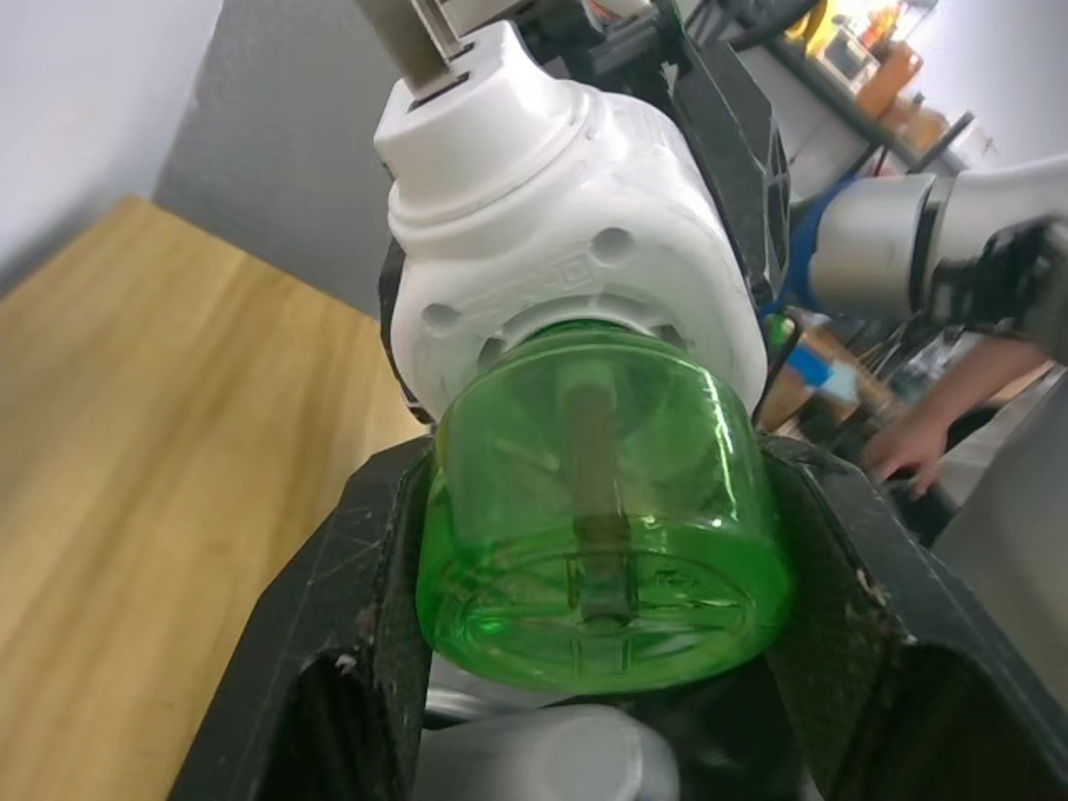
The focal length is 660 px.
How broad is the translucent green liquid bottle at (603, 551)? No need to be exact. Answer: 4 cm
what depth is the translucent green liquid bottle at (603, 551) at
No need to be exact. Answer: 6 cm
